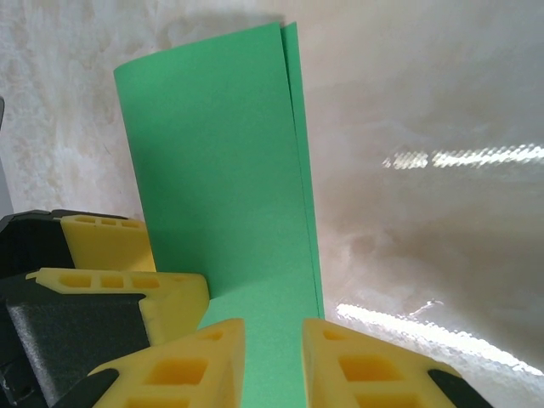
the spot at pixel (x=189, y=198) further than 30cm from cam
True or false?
False
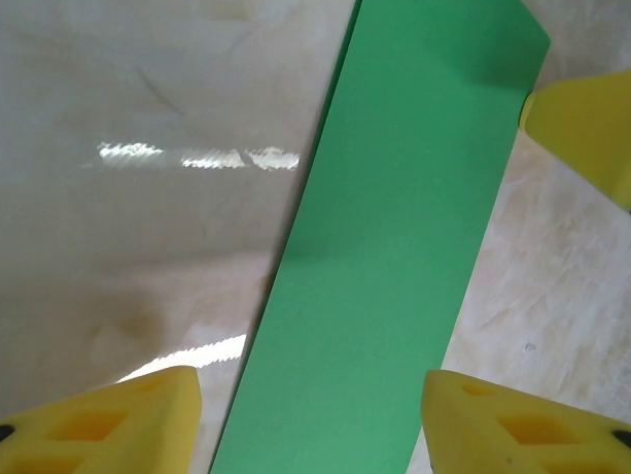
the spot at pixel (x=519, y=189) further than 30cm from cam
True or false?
False
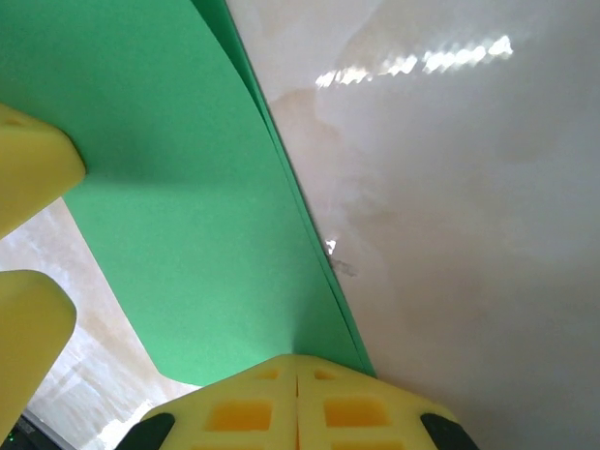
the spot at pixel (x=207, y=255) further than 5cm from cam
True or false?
True
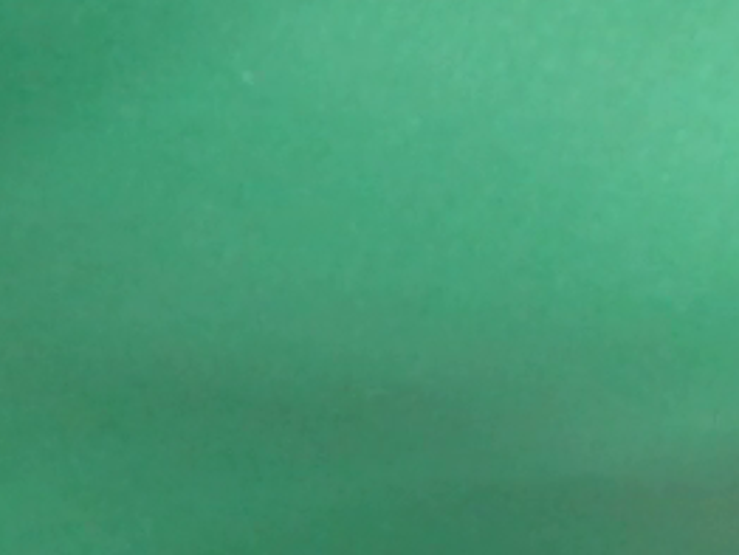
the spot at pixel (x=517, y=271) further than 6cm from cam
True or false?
True
